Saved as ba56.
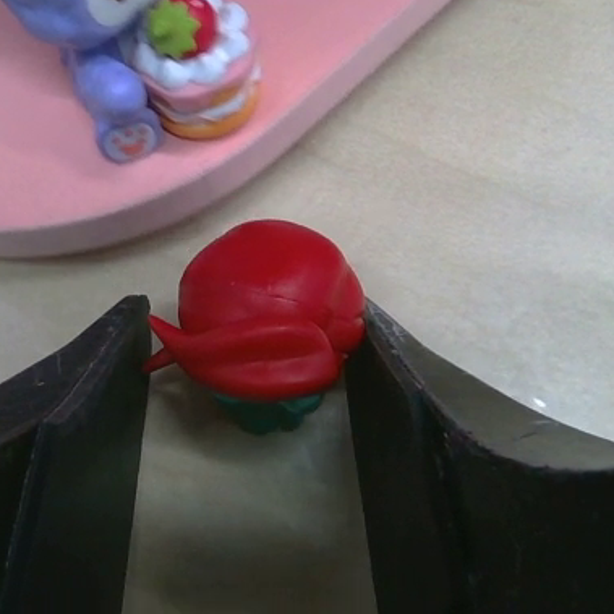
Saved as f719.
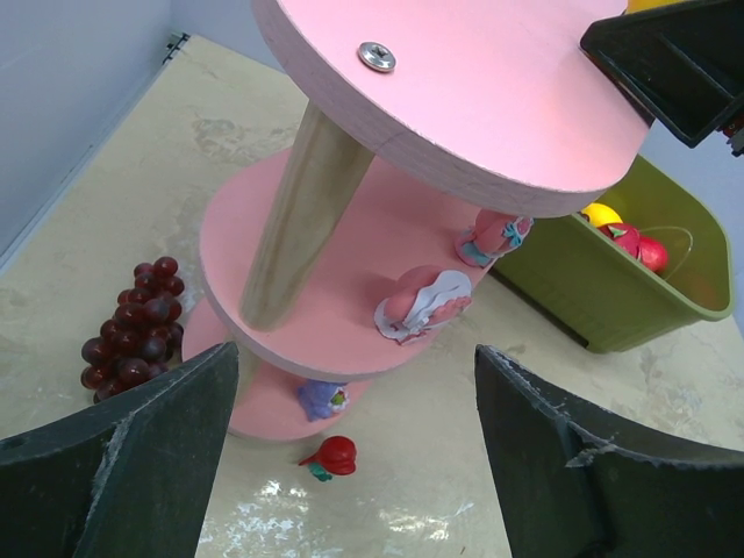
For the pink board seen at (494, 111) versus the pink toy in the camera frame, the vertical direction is up.
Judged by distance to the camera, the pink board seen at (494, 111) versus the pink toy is closer.
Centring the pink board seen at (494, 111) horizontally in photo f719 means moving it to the left.
